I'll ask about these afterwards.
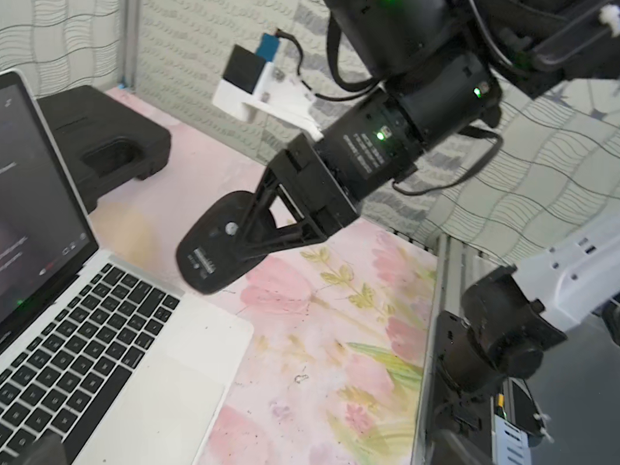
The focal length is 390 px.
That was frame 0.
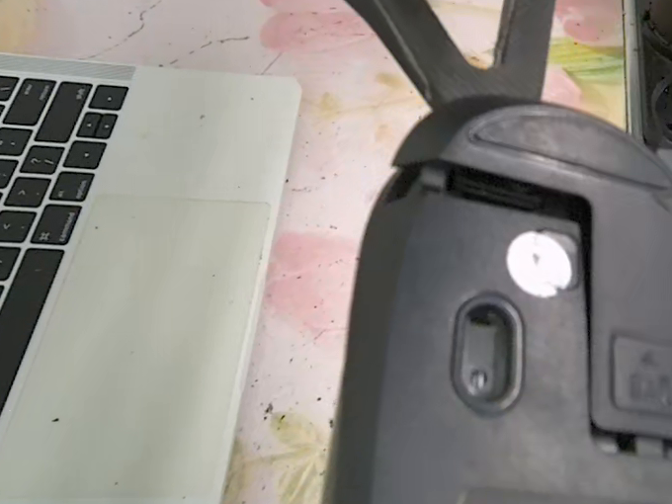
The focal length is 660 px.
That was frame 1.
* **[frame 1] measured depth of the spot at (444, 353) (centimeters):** 8
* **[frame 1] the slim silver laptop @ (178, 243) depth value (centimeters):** 37
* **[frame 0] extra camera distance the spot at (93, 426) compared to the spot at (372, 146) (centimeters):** 5
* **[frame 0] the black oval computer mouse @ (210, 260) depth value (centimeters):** 31
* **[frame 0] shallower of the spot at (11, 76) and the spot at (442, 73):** spot at (442, 73)
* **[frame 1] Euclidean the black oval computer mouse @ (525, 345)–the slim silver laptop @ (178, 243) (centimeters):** 31
